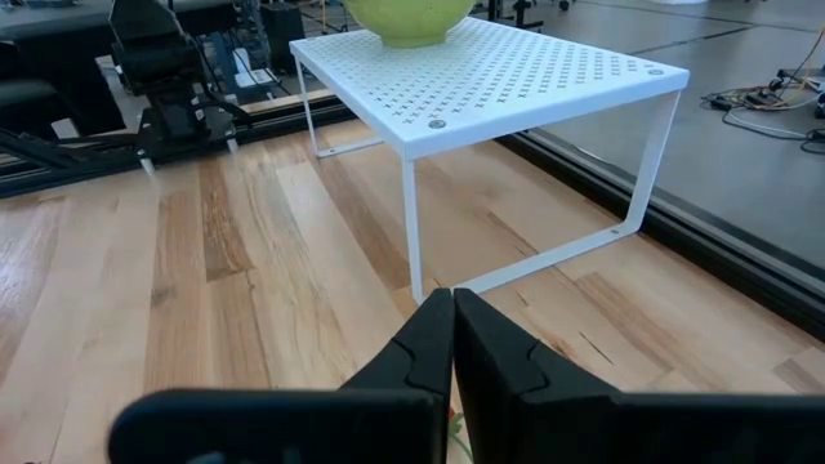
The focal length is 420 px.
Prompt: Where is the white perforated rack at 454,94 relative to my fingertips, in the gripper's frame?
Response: 0.015 metres to the right, 0.044 metres up and 0.199 metres forward

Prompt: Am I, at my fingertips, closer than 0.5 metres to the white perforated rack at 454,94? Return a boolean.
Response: true

